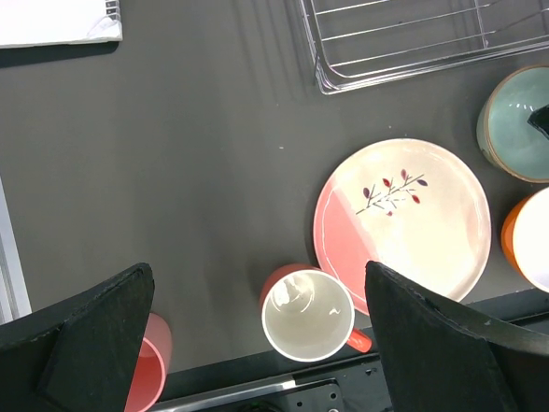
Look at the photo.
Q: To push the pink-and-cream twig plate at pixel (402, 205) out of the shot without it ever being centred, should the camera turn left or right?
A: left
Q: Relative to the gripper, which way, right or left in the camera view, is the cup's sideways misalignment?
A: left
